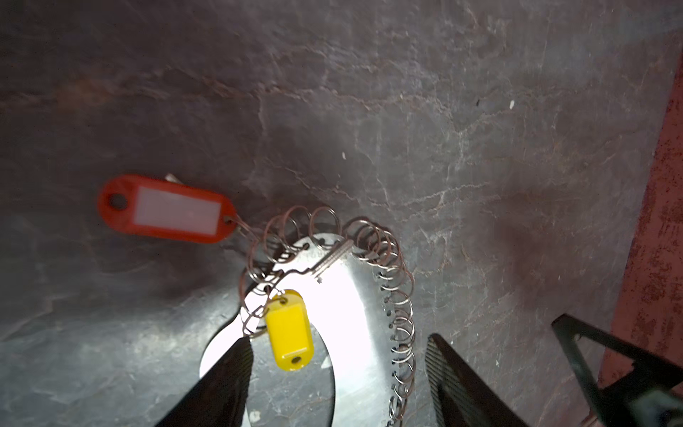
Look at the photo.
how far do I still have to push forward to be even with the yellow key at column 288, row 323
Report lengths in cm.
Roughly 2.9 cm ahead of the tips.
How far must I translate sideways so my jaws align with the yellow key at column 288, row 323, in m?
Close to 0.026 m left.
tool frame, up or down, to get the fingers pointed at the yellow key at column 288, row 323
It's down.
